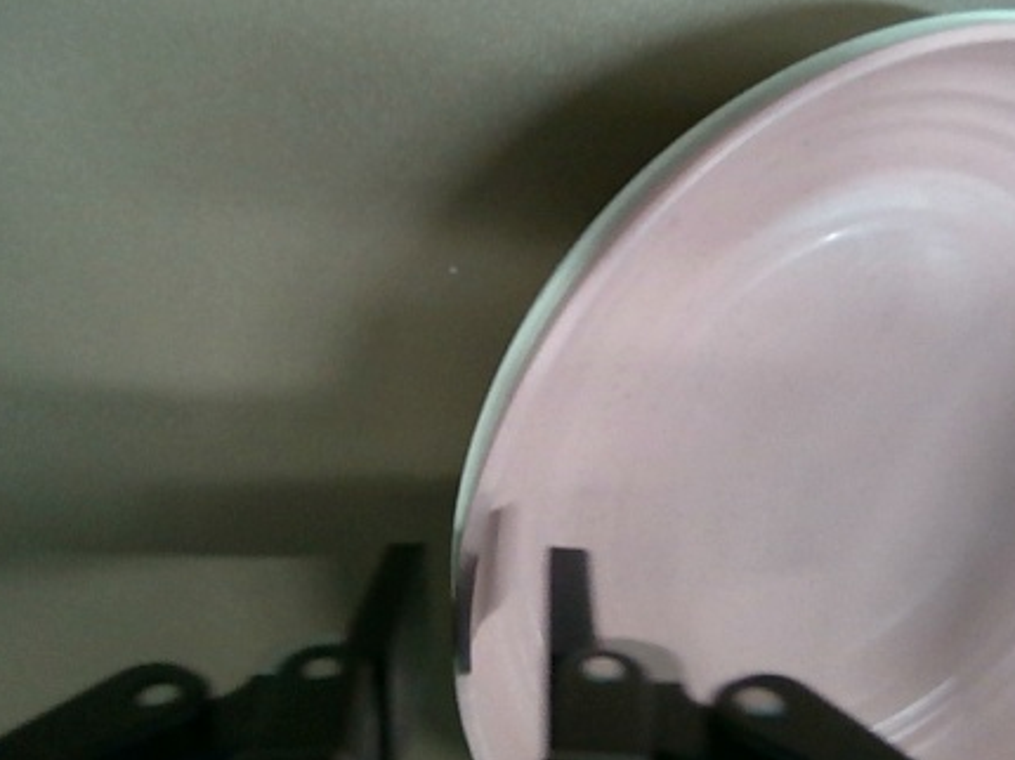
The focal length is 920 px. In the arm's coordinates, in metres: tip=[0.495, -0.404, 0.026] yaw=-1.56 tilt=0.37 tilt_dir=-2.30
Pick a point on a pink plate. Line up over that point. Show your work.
Pink plate: pixel (895, 390)
Spot straight below the gripper: (485, 634)
Error right in the image: about 0.088 m
Error up in the image: about 0.031 m
Image right, in the arm's axes = (cos(yaw), sin(yaw)) = (cos(-1.56), sin(-1.56)) = (0.011, -1.000)
Image up, in the arm's axes = (-sin(yaw), cos(yaw)) = (1.000, 0.011)
Move = error right * image right + error up * image up = 0.088 * (0.011, -1.000) + 0.031 * (1.000, 0.011) = (0.032, -0.088) m
Target = tip + move = (0.495, -0.404) + (0.032, -0.088) = (0.527, -0.492) m
Length of the move = sqrt(0.032^2 + (-0.088)^2) = 0.094 m
Lined up already (within 0.02 m)? 0.094 >= 0.02, so no
